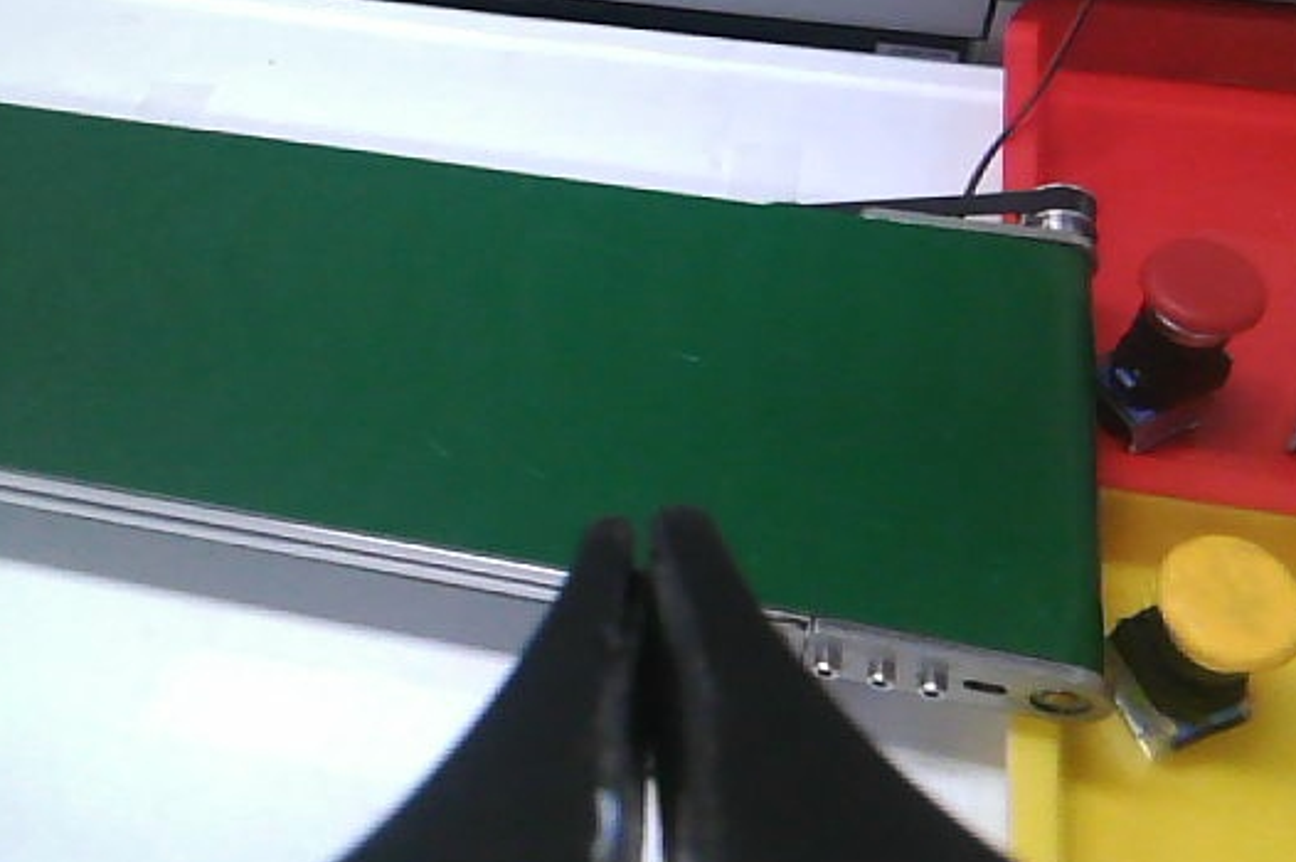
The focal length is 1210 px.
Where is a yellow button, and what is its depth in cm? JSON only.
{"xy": [1230, 602], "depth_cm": 32.1}
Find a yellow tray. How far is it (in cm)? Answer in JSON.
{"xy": [1260, 811], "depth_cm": 35.8}
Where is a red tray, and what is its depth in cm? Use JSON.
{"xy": [1260, 129], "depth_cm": 53.3}
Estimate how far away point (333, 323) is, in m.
0.398
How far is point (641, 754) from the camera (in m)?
0.089
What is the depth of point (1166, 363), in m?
0.404
